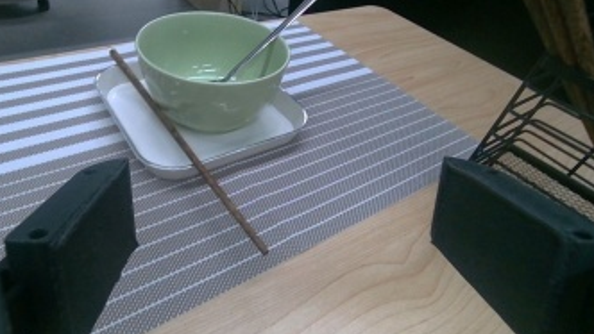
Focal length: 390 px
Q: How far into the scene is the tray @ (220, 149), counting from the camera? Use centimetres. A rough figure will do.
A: 31 centimetres
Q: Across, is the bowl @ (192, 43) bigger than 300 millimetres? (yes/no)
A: no
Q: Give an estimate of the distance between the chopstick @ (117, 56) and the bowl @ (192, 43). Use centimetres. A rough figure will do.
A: 7 centimetres
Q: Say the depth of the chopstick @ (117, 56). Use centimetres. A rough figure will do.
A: 36 centimetres
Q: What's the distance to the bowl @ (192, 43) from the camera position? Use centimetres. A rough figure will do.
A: 35 centimetres
